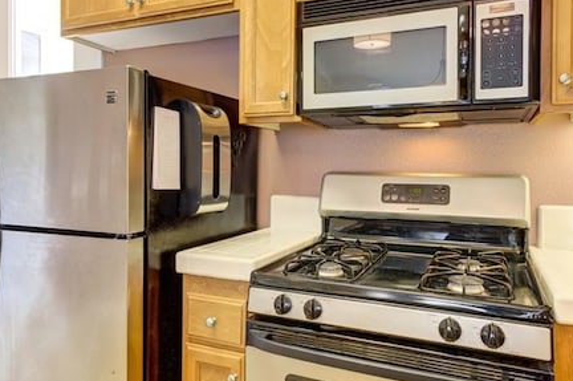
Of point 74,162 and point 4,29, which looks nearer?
point 74,162

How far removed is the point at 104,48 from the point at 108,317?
1521 millimetres

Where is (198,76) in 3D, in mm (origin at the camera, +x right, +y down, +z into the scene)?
(-437, -573, 2131)

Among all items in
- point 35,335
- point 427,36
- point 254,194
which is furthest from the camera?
point 254,194

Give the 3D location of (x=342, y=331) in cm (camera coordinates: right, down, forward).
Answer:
(16, 38, 116)

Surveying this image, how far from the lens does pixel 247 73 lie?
1.57m

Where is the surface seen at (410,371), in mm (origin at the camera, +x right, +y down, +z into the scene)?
(307, 443, 1042)

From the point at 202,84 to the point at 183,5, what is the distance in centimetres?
50

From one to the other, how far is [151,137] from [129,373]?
2.41ft

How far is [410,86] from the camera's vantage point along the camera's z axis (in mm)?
1296

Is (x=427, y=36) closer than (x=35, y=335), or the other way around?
(x=427, y=36)

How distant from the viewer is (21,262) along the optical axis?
1.50 metres

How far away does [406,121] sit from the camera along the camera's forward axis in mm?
1556

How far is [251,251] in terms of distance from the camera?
147 cm

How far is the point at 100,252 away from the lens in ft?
4.47

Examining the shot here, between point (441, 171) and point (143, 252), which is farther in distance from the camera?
point (441, 171)

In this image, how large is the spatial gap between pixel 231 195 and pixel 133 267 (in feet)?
1.85

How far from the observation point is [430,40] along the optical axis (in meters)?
1.26

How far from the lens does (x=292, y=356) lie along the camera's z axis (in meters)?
1.18

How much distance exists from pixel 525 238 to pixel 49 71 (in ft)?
8.92

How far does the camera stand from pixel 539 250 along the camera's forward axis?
4.76 ft

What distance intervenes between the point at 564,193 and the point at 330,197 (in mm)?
869

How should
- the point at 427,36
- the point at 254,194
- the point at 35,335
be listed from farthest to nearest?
the point at 254,194, the point at 35,335, the point at 427,36
